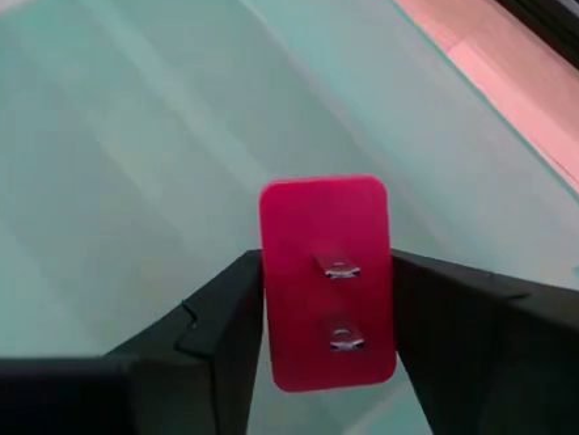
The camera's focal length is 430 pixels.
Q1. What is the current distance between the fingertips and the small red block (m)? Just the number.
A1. 0.013

